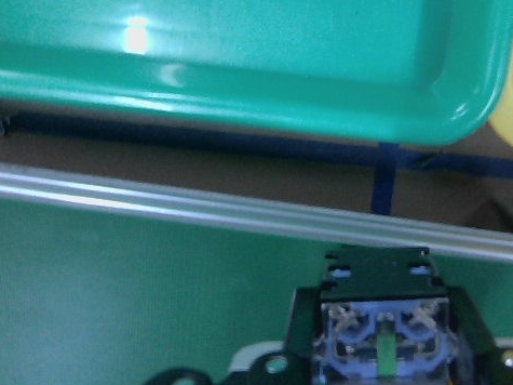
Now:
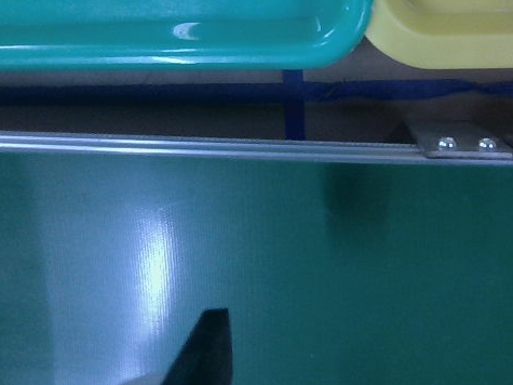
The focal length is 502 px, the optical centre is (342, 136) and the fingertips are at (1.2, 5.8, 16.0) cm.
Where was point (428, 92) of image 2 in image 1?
out of view
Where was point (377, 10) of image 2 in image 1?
[505, 96]
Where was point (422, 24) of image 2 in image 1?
out of view
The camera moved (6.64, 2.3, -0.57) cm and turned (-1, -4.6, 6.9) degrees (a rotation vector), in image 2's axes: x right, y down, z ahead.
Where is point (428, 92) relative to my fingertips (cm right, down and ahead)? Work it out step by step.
Match in image 1: out of view, so can't triangulate
Estimated depth ≈ 24.4 cm
Right of the camera = (x − centre x) × depth / focal length = (428 − 342) × 24.4 / 502 = 4.2 cm
Down from the camera = (y − centre y) × depth / focal length = (92 − 136) × 24.4 / 502 = -2.1 cm
Offset = (right, down, depth) − fingertips = (4.2, -2.1, 24.4) − (1.2, 5.8, 16.0) = (3.0, -7.9, 8.4) cm
Between the fingers? no
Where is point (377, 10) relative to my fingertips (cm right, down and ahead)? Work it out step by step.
Match in image 1: (505, 96)
Lens distortion: small
Without the rotation = (505, 96) rotated by (1, 4.6, -6.9) degrees = (544, 63)
Shift in x = 544 − 377 = 167 px
Pixels from centre = 544 − 342 = 202 px
Depth = (focal length × move right − pixels from centre × move ahead) / shift = (502 × 6.64 − 202 × (-0.57)) / 167 = (3333.28 − (-115.14)) / 167 = 3448.42 / 167 = 20.6 cm
Right of the camera = (x − centre x) × depth / focal length = (377 − 342) × 20.6 / 502 = 1.4 cm
Down from the camera = (y − centre y) × depth / focal length = (10 − 136) × 20.6 / 502 = -5.2 cm
Offset = (right, down, depth) − fingertips = (1.4, -5.2, 20.6) − (1.2, 5.8, 16.0) = (0.2, -11.0, 4.6) cm
Between the fingers? no
